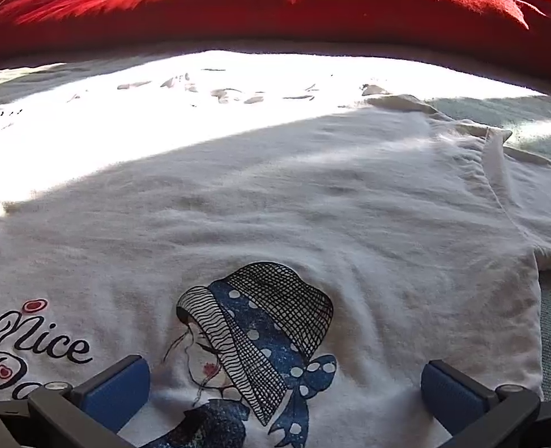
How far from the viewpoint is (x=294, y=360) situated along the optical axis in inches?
5.95

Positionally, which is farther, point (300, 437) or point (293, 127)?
point (293, 127)

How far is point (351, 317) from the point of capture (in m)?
0.165

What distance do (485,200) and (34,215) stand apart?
0.914 ft

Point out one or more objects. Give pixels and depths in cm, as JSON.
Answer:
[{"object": "white T-shirt", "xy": [302, 191], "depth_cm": 24.0}]

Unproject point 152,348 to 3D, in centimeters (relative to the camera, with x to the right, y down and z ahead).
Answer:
(-4.9, 4.8, 15.5)

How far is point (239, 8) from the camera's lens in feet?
2.057

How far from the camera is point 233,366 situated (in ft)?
0.490

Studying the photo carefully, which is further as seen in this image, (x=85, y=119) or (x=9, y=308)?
(x=85, y=119)

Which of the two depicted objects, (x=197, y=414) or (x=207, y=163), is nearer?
(x=197, y=414)

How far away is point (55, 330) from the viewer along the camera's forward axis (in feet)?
0.536

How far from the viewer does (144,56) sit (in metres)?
0.607

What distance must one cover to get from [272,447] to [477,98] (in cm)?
41.9

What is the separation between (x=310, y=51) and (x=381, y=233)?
424 millimetres

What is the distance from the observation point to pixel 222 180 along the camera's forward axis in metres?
0.251

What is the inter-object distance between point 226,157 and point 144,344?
0.150 meters

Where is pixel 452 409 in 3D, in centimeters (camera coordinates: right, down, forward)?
(5.0, 5.2, 10.4)

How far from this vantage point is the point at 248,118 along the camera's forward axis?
13.23 inches
